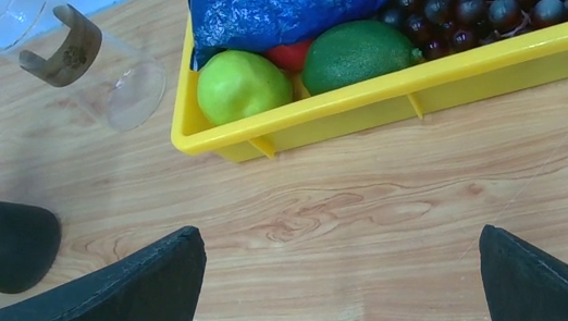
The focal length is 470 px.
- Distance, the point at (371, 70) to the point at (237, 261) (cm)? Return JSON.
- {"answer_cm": 18.0}
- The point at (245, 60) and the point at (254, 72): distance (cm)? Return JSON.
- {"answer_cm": 1.2}
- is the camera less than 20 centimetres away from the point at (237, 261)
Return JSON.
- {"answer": false}
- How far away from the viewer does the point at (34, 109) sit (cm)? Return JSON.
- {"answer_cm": 63.9}
